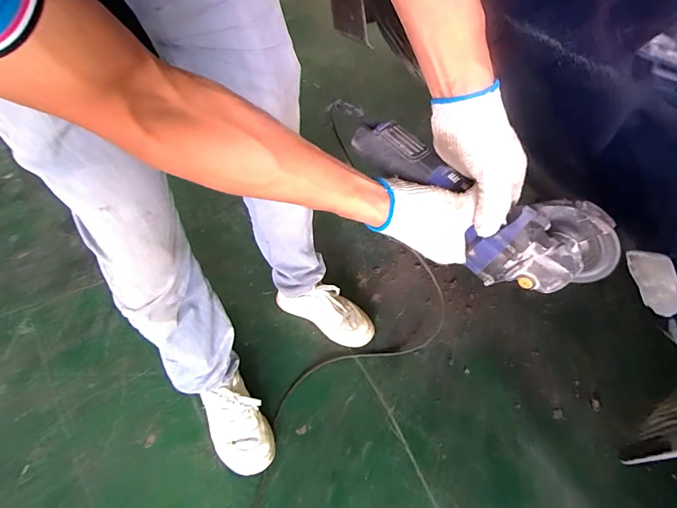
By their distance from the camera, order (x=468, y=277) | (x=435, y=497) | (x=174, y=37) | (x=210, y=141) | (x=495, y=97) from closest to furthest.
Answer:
(x=210, y=141), (x=495, y=97), (x=174, y=37), (x=435, y=497), (x=468, y=277)

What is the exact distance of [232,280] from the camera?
111.7 cm

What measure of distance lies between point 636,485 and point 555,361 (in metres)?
0.250

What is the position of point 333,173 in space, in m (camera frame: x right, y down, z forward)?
(-0.005, -0.074, 0.349)

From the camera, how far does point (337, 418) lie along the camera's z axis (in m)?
0.794

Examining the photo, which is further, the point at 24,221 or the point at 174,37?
the point at 24,221

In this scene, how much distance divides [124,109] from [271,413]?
0.678 m

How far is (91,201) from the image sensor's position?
413mm

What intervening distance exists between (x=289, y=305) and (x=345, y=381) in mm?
230

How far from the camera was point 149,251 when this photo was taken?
45.3cm

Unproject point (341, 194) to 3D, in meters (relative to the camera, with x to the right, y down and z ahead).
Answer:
(0.003, -0.055, 0.348)

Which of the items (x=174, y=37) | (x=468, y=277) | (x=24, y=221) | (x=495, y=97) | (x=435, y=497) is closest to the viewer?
(x=495, y=97)

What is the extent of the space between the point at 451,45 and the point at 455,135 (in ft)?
0.243

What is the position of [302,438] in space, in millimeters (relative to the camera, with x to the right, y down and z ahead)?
(-72, 374, 766)

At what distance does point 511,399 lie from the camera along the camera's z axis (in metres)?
0.807

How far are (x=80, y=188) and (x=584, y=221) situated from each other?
515 millimetres

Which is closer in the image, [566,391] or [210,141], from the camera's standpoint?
[210,141]

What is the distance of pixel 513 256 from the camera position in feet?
1.168

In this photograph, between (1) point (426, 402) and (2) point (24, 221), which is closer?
(1) point (426, 402)

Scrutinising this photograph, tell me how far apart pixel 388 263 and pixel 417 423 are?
42.5cm

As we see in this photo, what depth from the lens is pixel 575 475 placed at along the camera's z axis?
2.332 ft

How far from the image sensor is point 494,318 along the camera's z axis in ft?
3.072

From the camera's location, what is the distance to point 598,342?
96.2 cm
